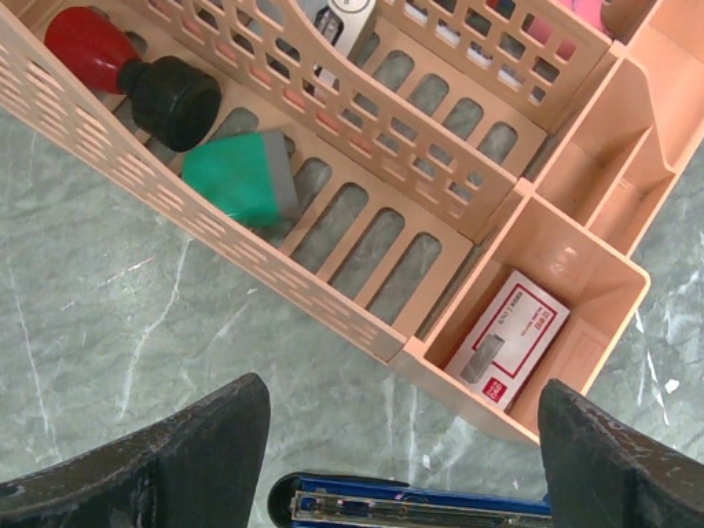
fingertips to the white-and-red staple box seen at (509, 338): 16.4 centimeters.
